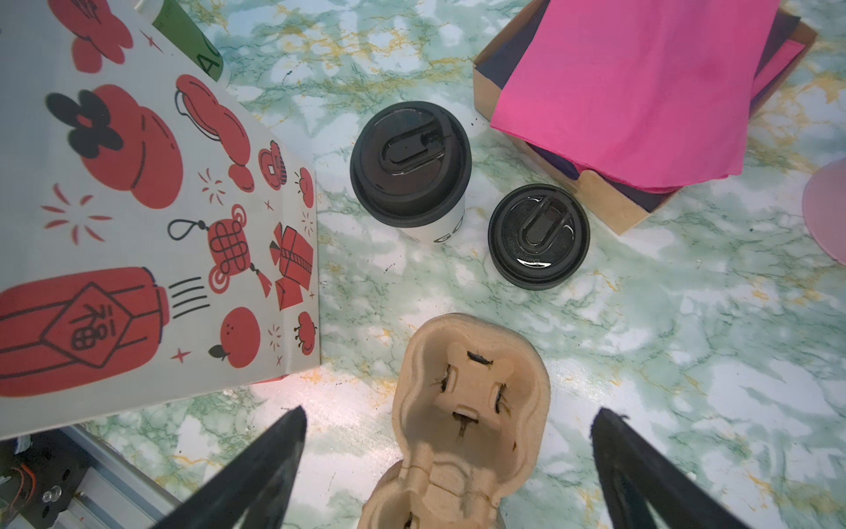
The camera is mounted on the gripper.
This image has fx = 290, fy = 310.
Taking image rows numbered from the top, is the row of the brown cup carrier minus the row of the black lid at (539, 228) positive or negative?
Positive.
On which side should I place a label so it stays clear of the brown box at (612, 206), right or left?
Left.
If the camera wanted to lean toward the pink napkin at (627, 92), which way would it lean, right or left?
Right.
Does the pink napkin at (627, 92) lie within pixel columns 0 to width / 2?
No.
